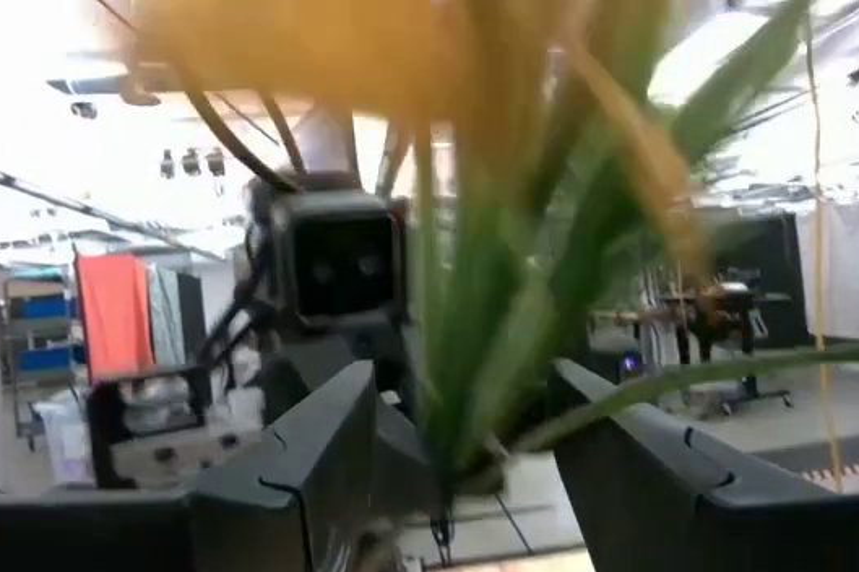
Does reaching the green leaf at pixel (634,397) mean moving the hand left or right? right
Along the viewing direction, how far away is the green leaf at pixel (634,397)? 8.3 cm
